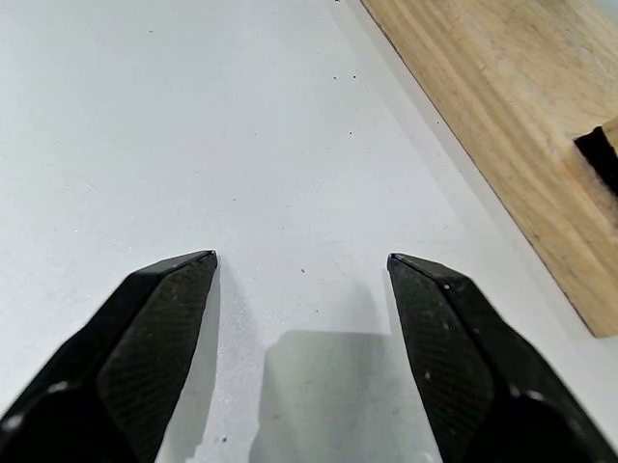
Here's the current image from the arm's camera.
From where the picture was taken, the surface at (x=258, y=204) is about 11.6 cm away.
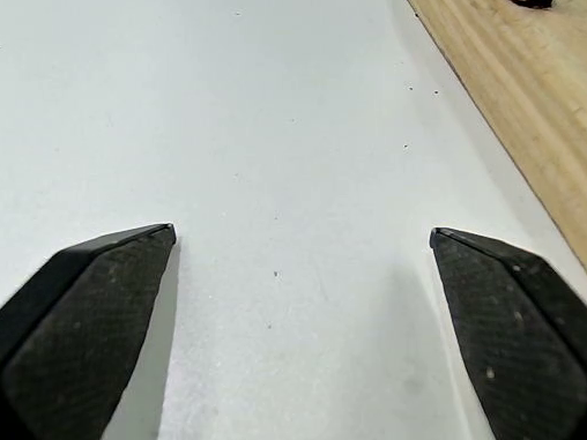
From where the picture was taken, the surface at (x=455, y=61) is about 15.9 cm away.
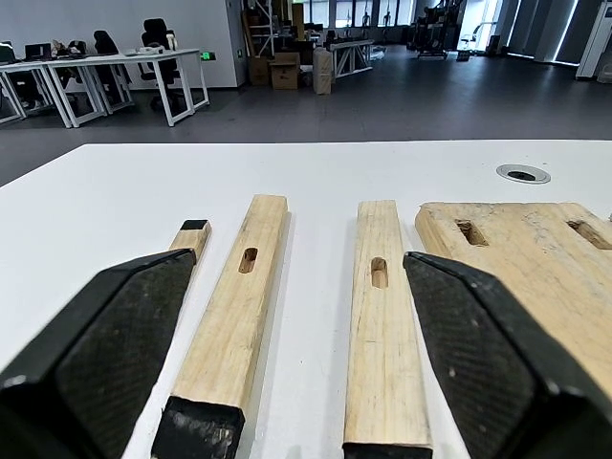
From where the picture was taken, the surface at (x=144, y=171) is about 40.6 cm away.
